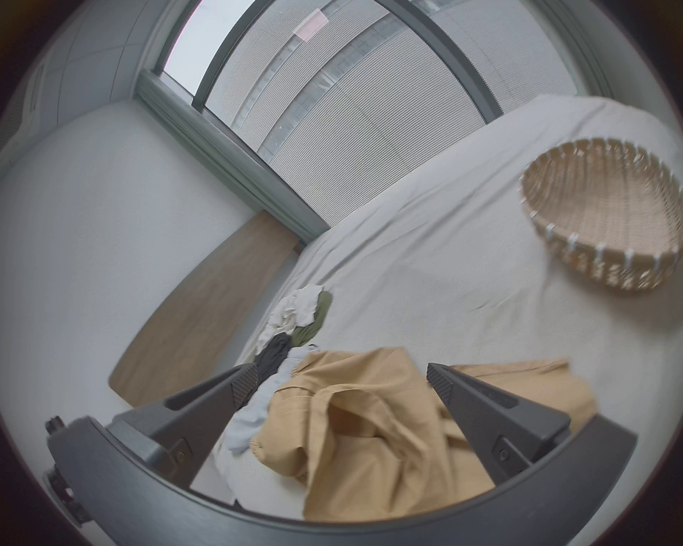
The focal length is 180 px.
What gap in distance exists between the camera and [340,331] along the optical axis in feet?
1.39

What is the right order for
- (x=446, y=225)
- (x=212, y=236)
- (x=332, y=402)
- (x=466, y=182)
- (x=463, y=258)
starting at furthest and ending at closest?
(x=212, y=236), (x=466, y=182), (x=446, y=225), (x=463, y=258), (x=332, y=402)

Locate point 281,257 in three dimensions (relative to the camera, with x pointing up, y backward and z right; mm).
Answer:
(116, -1299, -430)

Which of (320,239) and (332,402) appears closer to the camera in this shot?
(332,402)

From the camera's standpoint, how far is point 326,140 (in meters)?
1.05

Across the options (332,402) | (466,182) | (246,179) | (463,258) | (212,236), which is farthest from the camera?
(246,179)

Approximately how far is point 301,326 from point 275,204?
1088 millimetres

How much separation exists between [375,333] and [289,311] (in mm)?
355

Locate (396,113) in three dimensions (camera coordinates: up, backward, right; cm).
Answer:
(94.1, -85.0, 33.0)

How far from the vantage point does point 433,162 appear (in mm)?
778

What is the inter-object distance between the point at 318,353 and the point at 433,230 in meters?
0.38

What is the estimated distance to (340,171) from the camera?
45.93 inches

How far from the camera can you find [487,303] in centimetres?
21.1

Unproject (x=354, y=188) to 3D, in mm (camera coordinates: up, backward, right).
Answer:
(592, -1216, 100)

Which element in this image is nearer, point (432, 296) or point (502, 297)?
point (502, 297)

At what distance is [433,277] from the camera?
324 millimetres

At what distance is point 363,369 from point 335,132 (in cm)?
128.7

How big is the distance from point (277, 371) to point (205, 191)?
1.40m

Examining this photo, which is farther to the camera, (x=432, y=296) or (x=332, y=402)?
(x=432, y=296)

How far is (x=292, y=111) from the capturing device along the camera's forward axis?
0.96 meters

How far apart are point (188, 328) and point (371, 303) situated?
89.6cm

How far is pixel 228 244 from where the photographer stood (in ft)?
3.50

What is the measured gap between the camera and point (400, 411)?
6.72 inches
